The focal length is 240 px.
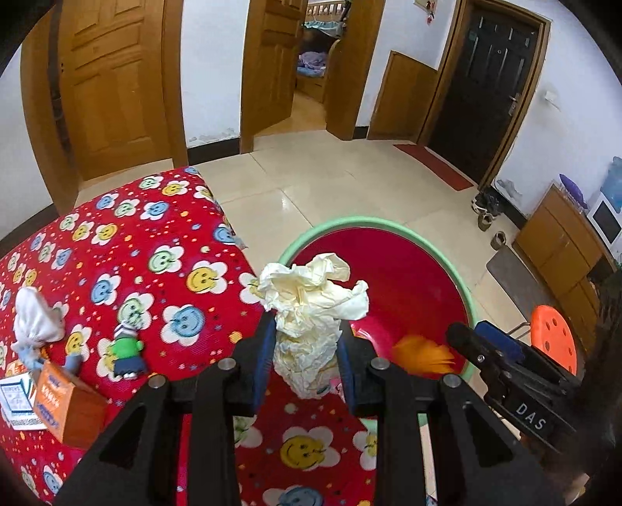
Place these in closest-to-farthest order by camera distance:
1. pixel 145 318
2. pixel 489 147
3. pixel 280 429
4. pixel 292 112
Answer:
pixel 280 429, pixel 145 318, pixel 489 147, pixel 292 112

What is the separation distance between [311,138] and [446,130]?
1.463m

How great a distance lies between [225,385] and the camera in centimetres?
6.5

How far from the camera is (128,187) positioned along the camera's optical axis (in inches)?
10.46

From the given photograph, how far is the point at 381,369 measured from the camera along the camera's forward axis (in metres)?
0.072

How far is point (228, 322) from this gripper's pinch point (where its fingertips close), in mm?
76

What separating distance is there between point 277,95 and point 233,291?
2.070 meters

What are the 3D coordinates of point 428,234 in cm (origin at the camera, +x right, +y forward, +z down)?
(65.6, 118.7, -12.8)

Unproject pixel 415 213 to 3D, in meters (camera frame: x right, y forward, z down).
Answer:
(0.636, 1.298, -0.263)

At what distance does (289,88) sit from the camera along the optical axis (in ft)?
5.840

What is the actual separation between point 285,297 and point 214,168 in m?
1.440

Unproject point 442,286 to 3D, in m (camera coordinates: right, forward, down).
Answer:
(0.175, 0.276, 0.037)

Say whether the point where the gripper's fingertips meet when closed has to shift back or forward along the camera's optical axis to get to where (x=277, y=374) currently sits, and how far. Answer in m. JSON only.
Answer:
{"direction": "forward", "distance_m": 0.022}

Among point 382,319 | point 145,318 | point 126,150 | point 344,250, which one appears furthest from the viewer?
point 126,150

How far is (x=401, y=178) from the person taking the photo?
61.19 inches

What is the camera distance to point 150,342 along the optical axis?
0.489ft

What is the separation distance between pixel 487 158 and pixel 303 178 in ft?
5.863

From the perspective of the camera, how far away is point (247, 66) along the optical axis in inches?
39.34

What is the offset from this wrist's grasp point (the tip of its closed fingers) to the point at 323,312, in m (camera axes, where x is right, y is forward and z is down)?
(0.007, -0.027, -0.010)

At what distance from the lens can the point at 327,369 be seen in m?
0.105

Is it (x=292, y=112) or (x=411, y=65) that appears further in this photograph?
(x=292, y=112)

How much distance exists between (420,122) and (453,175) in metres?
0.719

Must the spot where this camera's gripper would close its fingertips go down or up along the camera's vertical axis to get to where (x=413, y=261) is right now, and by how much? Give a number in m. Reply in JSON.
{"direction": "up", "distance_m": 0.029}

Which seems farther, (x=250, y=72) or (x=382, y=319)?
(x=250, y=72)

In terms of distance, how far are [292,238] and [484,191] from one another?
69.16 inches

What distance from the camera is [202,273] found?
198 millimetres

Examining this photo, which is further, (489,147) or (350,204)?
(489,147)
